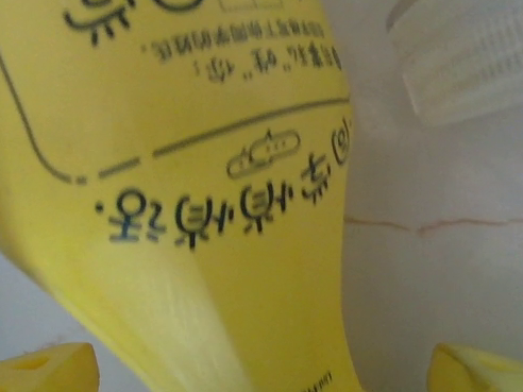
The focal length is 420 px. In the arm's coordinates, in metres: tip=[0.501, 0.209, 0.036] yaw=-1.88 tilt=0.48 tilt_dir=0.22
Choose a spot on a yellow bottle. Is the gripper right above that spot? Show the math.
Yellow bottle: at (205, 174)
Spot straight below the gripper: (263, 364)
Gap right in the image ~ 0.004 m
Gap up in the image ~ 0.041 m
Image right, in the arm's axes = (cos(yaw), sin(yaw)) = (cos(-1.88), sin(-1.88)) = (-0.304, -0.953)
Image up, in the arm's axes = (-sin(yaw), cos(yaw)) = (0.953, -0.304)
Move = gap right * image right + gap up * image up = 0.004 * (-0.304, -0.953) + 0.041 * (0.953, -0.304) = (0.038, -0.016) m
Goal = tip + move = (0.501, 0.209) + (0.038, -0.016) = (0.539, 0.193) m
Length of the move = sqrt(0.038**2 + (-0.016)**2) = 0.041 m
Lined up (within 0.02 m)? 0.041 >= 0.02, so no
